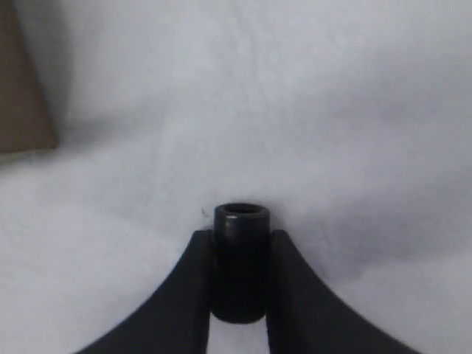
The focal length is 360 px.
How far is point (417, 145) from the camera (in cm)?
12.4
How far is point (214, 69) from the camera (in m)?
0.124
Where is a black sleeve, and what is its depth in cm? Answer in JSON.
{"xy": [241, 280], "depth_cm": 10.6}
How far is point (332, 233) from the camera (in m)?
0.127
